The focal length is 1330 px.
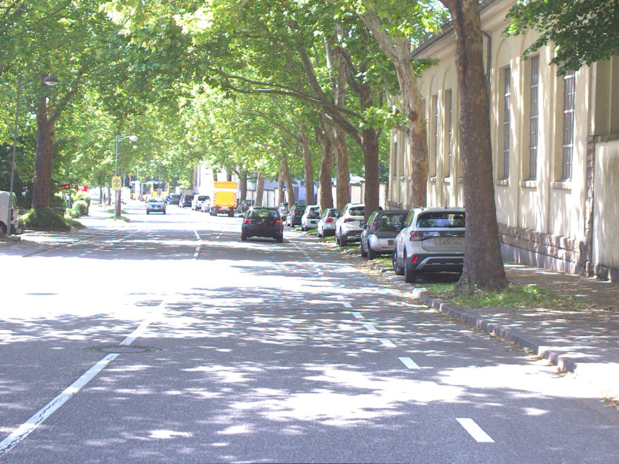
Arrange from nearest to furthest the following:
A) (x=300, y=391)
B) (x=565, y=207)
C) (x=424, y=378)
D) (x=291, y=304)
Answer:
(x=300, y=391), (x=424, y=378), (x=291, y=304), (x=565, y=207)

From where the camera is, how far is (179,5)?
33256 millimetres

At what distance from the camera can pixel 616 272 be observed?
86.5 feet

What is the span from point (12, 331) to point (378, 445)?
796cm

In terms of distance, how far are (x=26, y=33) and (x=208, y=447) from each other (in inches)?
1341

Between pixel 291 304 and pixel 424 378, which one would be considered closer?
pixel 424 378

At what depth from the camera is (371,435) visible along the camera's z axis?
8824 mm

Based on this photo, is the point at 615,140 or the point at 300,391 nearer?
the point at 300,391

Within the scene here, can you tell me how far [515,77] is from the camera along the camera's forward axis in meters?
38.8

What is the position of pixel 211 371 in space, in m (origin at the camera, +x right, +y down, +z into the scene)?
(-0.90, 1.27, 12.16)

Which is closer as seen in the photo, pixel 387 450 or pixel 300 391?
pixel 387 450

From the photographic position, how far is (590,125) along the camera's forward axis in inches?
1154

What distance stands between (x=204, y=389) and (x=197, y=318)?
6.93 metres

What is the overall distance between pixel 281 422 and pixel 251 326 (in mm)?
7462

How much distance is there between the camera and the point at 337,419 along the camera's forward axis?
955 cm

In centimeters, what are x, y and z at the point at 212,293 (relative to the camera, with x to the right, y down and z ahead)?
(-166, 104, 2273)

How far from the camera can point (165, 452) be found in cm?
814

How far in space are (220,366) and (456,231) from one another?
14937mm

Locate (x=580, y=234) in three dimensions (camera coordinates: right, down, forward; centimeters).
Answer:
(617, 5, 3019)

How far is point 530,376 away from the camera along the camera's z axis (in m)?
12.2

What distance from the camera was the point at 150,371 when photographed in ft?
39.6

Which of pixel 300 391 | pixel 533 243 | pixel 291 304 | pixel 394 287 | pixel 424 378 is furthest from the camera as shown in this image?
pixel 533 243

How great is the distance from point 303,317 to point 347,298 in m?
3.99
